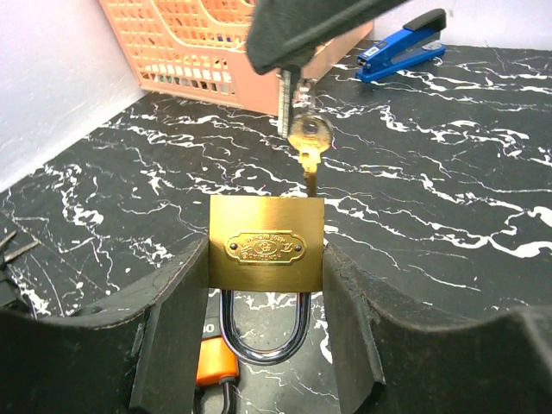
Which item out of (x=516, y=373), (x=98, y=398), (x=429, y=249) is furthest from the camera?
(x=429, y=249)

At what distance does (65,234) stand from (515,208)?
18.33 inches

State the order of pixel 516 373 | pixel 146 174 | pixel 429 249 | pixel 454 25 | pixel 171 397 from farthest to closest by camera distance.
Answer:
pixel 454 25, pixel 146 174, pixel 429 249, pixel 171 397, pixel 516 373

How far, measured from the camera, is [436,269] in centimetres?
27.5

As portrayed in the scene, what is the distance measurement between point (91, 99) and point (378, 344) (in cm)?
61.9

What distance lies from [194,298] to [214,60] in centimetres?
44.3

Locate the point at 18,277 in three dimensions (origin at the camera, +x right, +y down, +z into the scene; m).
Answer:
(-0.263, 0.071, 0.350)

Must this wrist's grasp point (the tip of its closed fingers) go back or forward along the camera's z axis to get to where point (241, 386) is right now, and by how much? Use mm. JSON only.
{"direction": "forward", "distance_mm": 89}

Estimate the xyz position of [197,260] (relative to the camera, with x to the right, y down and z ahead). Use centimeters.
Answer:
(-2.6, 1.8, 12.1)

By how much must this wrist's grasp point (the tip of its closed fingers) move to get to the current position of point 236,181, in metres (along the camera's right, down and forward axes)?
(-0.037, -0.051, 0.247)

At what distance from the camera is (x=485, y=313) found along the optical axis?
9.60 inches

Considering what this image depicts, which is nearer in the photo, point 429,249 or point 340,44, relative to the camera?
point 429,249

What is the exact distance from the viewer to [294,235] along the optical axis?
136mm

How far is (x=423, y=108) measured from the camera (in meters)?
0.43

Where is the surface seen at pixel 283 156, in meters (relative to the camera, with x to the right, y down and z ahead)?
(0.017, -0.064, 0.413)

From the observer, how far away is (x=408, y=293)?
0.27 m

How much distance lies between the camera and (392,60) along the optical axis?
1.654 ft

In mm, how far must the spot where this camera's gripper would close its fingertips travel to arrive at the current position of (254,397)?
139

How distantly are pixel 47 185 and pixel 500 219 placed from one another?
53.8 centimetres

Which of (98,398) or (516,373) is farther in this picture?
(98,398)

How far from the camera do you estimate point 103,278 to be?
33.0 centimetres

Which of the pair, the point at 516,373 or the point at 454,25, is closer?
the point at 516,373

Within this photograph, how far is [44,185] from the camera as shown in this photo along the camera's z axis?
1.524 feet

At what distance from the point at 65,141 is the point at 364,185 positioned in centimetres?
46.3

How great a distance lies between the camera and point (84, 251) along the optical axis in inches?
14.15

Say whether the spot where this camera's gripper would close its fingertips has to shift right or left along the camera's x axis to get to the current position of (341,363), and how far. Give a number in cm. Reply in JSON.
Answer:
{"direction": "right", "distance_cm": 2.4}

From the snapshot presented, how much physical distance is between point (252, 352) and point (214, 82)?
454 mm
